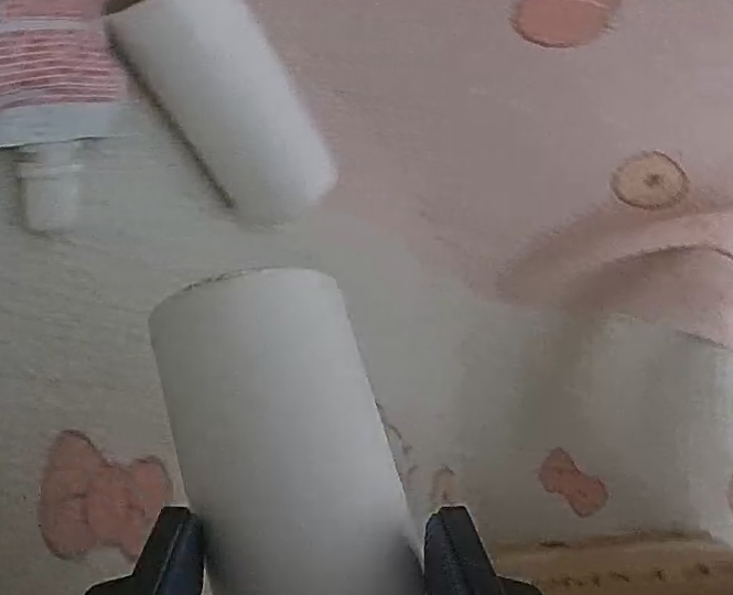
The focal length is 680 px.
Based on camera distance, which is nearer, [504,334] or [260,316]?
[260,316]

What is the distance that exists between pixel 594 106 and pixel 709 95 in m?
0.095

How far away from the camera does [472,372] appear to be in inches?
19.66

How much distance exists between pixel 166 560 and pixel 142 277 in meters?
0.123

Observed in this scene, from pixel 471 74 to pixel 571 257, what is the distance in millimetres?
203

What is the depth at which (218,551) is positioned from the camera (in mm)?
109

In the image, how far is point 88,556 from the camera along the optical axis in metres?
0.161

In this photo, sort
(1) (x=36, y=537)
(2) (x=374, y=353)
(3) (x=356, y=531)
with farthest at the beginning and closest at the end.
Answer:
(2) (x=374, y=353), (1) (x=36, y=537), (3) (x=356, y=531)

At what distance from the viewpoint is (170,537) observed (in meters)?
0.100

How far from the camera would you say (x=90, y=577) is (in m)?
0.160

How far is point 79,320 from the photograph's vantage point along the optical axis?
173mm

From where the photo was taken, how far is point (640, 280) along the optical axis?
0.489m

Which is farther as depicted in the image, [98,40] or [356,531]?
[98,40]

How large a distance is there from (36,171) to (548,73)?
303 mm

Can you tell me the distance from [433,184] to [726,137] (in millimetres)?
250

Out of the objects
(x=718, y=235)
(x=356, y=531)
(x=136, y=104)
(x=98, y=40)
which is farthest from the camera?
(x=718, y=235)

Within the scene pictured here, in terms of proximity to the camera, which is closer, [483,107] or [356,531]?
[356,531]

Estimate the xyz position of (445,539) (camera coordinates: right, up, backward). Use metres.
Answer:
(0.013, -0.038, -0.103)

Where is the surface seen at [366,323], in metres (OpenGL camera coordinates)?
(0.000, -0.014, -0.359)

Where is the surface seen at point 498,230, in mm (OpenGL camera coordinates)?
(96, 49, -484)

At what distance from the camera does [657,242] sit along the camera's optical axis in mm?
487

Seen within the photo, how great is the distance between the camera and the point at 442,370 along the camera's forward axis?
459 millimetres

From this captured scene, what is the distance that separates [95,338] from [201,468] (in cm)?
8.3
